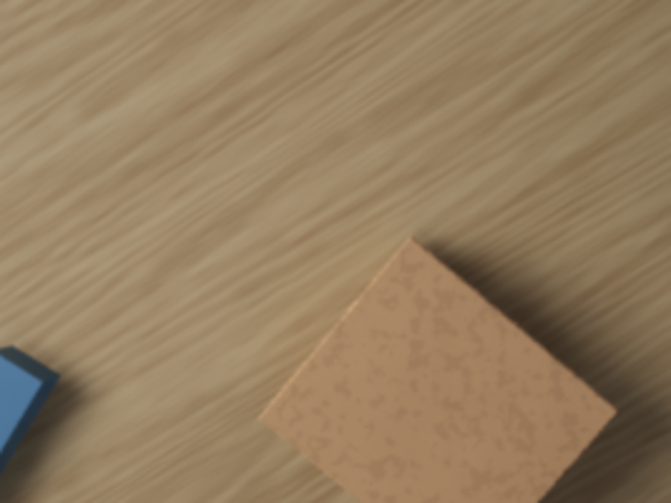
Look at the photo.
The distance separating the box @ (438, 411) and the point at (162, 215) is roughly 0.136 m.
Between the point at (348, 116) and the point at (403, 431), the more distant from the lens is the point at (348, 116).
The distance between the lens and the box @ (438, 411) is 0.235 m.
Measured point to point, the point at (554, 348) and the point at (348, 116) are 0.124 m apart.
The range from the camera to the point at (54, 476) is 0.293 m.
